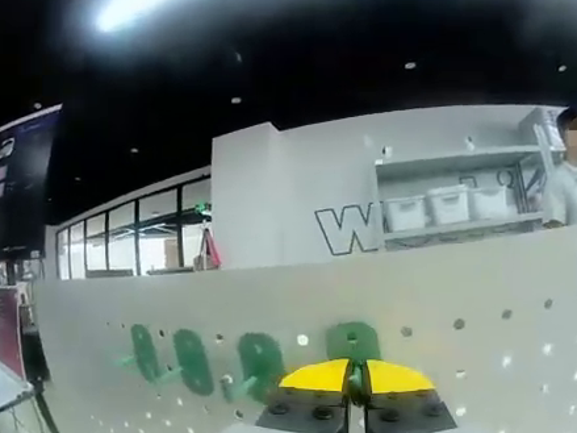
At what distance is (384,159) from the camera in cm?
200.4

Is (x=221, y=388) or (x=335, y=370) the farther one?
(x=221, y=388)

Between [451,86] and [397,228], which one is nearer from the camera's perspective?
[397,228]

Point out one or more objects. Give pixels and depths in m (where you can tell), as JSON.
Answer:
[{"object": "green hook", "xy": [351, 341], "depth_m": 0.121}, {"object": "white wall", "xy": [297, 190], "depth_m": 2.875}, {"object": "dark ceiling", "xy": [350, 53], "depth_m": 1.990}, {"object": "dark screen", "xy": [0, 175]}]

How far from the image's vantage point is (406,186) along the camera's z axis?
2.41 meters

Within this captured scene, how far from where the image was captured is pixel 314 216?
2.77 meters

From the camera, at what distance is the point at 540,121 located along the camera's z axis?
5.421 ft

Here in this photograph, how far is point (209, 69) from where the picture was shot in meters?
2.13

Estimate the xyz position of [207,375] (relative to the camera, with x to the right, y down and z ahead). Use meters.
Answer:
(-0.056, 0.096, 0.149)

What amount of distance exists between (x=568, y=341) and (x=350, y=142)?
2.84m

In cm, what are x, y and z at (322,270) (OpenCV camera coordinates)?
(1.6, 2.6, 13.2)

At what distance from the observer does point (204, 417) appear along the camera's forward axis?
148mm

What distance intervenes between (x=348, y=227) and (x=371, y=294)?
101.45 inches

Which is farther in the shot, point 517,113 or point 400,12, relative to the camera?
point 517,113

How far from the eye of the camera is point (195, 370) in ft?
0.50

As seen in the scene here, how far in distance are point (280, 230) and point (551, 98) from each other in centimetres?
345.6

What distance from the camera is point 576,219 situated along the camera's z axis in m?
0.78

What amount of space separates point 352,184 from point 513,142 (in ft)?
5.89
